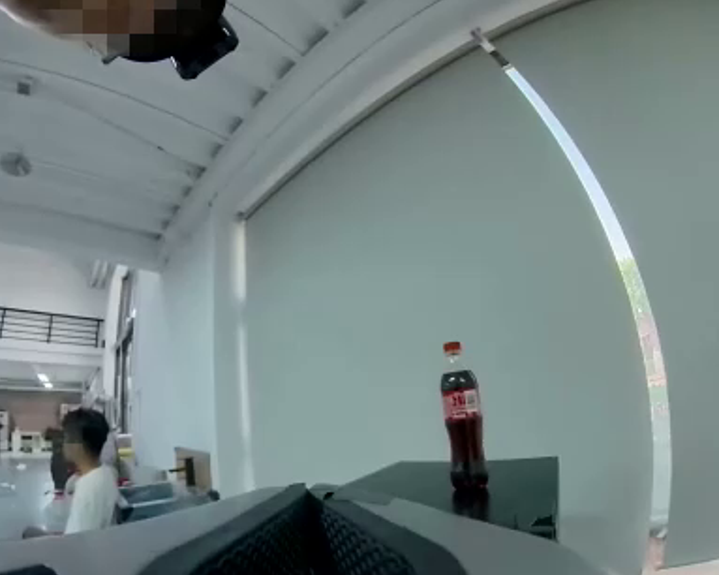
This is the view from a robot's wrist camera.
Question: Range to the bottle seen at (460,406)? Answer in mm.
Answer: The camera is 409mm from the bottle seen at (460,406).

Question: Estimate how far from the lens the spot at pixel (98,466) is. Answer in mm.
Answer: Maybe 766mm.

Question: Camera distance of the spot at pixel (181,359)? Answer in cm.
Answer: Somewhere near 166cm.

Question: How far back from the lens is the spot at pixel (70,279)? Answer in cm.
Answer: Depth: 417cm.

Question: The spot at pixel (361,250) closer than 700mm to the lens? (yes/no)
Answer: No.

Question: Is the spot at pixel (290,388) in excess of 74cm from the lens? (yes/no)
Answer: Yes.

